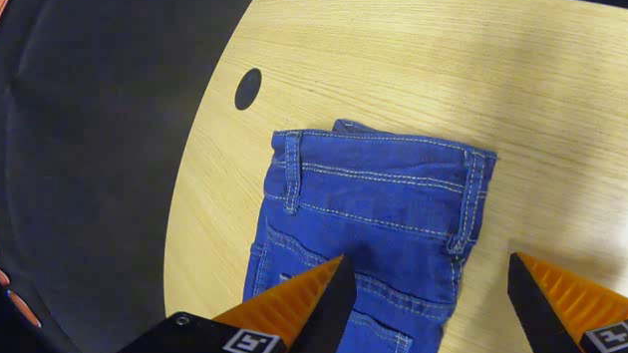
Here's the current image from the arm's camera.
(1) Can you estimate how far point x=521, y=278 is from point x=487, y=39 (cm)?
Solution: 17.4cm
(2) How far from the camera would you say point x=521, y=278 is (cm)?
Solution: 11.1cm
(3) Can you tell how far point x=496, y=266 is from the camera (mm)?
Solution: 152mm
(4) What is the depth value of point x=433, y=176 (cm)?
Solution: 15.4cm
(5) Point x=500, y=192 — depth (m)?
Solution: 0.157m
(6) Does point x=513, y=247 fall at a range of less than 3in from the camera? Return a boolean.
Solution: False
